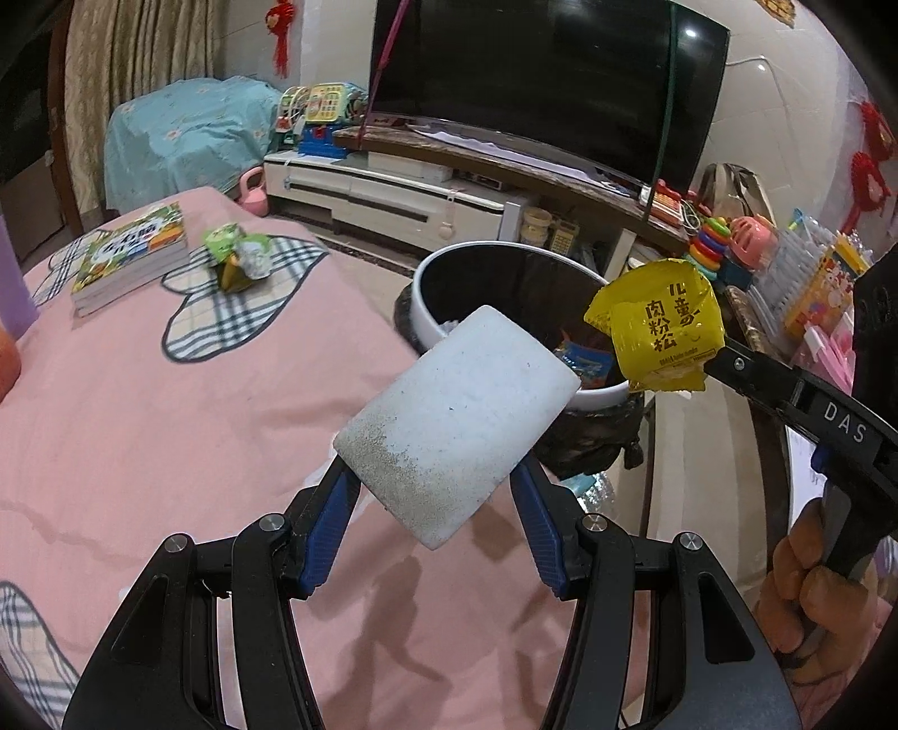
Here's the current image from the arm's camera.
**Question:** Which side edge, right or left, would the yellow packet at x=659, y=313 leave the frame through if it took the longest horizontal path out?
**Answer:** Left.

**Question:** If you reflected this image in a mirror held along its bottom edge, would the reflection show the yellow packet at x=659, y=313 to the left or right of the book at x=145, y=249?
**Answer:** Right.

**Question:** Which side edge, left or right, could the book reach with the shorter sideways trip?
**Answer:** Left.

